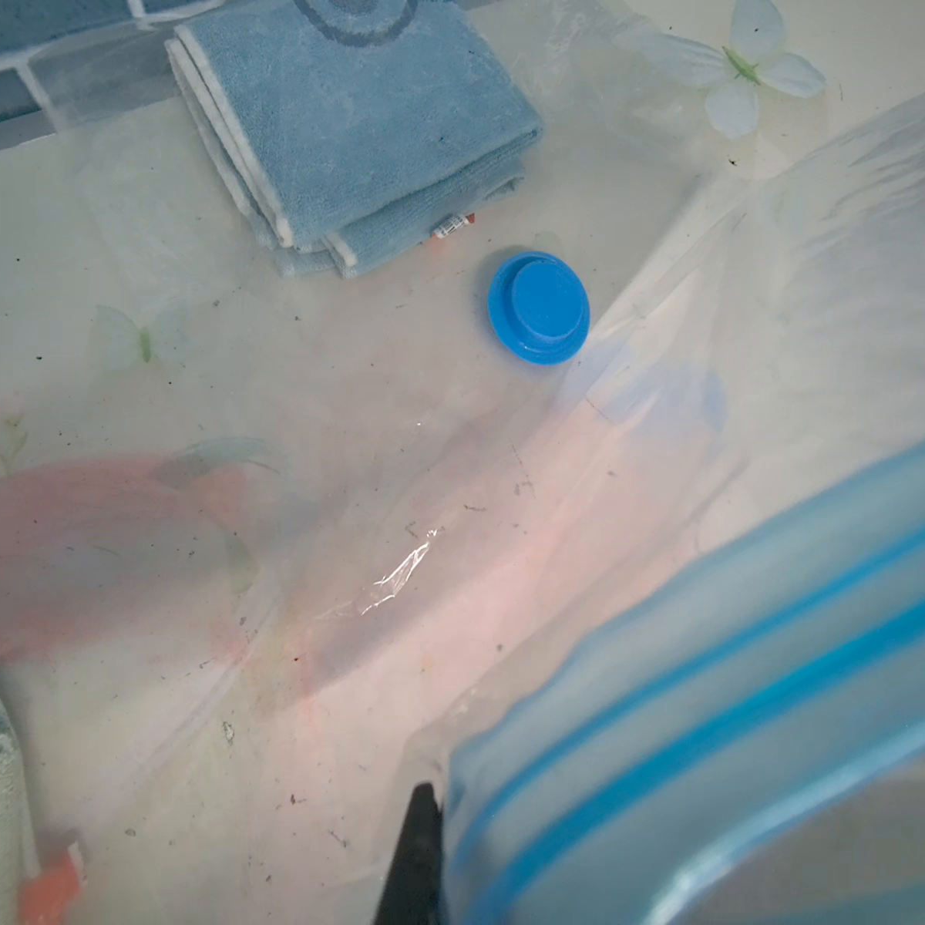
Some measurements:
Could you tell me whether the round blue valve cap would fit into a gap 2.4 cm wide?
=> no
Checking: how far is the round blue valve cap from my camera right now in cm?
=> 25.4 cm
